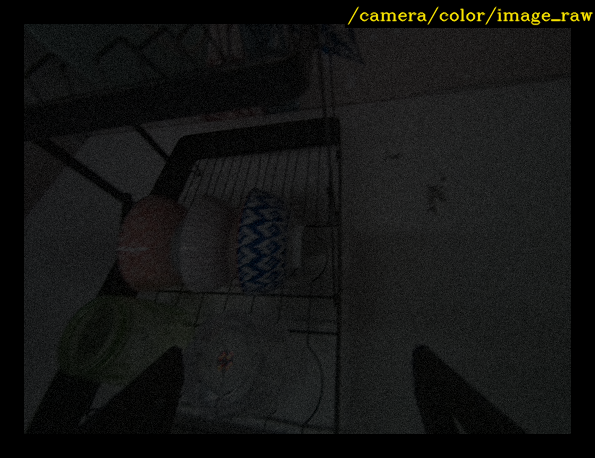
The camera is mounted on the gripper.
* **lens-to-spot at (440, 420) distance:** 0.08 m.
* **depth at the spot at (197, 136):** 0.40 m.
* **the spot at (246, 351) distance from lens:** 0.18 m.
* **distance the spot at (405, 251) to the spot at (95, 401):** 0.41 m.
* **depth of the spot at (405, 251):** 0.29 m.
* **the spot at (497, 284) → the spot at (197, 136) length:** 0.47 m.
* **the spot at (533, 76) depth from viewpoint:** 0.41 m.
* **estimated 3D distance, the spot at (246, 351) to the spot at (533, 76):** 0.62 m.
